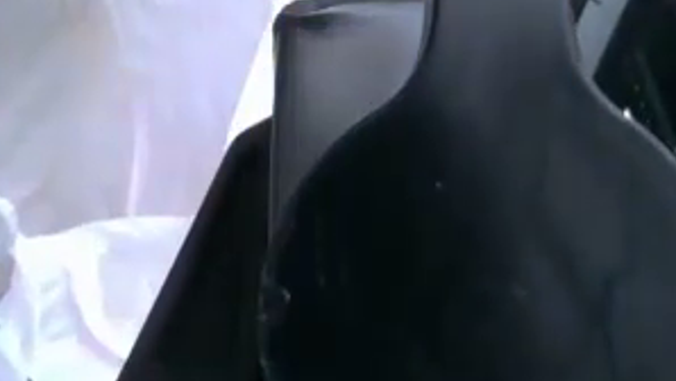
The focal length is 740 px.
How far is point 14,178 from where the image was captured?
413mm

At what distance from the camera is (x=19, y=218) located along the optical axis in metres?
0.419

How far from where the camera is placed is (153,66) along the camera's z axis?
1.466ft

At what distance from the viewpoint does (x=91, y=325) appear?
1.356 feet

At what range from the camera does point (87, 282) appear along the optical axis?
1.366 ft

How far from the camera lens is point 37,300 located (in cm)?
40.9

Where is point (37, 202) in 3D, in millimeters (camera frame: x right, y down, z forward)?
(-177, 7, 432)

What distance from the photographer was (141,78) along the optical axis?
451mm

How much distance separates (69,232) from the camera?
41.9cm

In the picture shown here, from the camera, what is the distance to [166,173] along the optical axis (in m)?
0.444

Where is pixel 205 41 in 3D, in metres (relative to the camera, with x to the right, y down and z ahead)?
(-0.076, -0.085, 0.421)

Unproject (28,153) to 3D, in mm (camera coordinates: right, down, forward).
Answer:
(-176, -21, 417)
